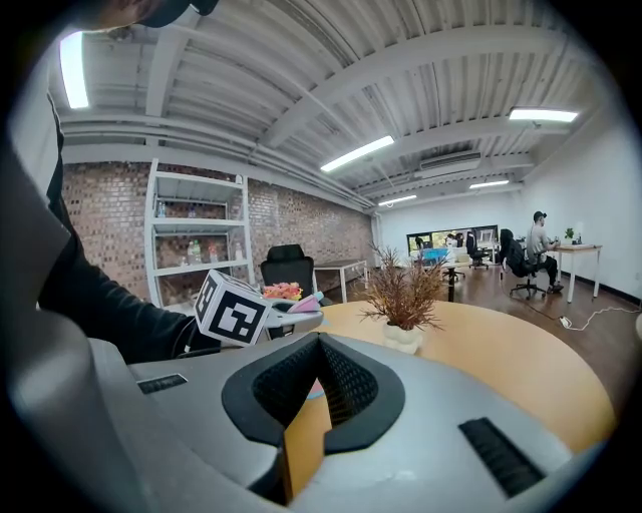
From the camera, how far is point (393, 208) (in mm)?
5584

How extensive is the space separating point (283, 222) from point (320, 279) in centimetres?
161.8

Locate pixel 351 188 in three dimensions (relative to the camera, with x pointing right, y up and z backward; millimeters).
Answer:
(1046, 2257, -4898)

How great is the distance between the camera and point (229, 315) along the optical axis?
15.0 cm

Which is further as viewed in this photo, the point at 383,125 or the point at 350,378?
the point at 383,125

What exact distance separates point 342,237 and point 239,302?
4553 mm

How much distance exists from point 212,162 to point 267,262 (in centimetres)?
206.0

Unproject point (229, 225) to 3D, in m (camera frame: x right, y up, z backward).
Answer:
(-1.200, 0.375, -1.787)

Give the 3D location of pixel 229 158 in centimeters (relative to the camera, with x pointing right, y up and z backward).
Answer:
(-163.5, 170.9, -218.9)

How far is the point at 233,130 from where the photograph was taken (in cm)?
187.7

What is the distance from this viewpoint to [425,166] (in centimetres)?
310.8

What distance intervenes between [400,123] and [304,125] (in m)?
1.781

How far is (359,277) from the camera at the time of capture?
519.2 cm

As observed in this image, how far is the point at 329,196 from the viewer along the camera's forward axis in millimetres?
4126

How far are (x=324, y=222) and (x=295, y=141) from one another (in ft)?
6.869

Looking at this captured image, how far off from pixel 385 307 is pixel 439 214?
5.980m

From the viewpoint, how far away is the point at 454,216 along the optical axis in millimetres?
4149

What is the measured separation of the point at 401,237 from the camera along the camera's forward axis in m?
5.574

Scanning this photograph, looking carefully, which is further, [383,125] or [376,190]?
[376,190]

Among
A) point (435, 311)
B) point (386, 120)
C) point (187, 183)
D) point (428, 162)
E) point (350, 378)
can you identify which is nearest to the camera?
point (350, 378)

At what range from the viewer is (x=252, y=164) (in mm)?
2503

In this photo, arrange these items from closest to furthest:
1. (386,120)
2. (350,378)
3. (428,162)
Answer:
(350,378), (386,120), (428,162)
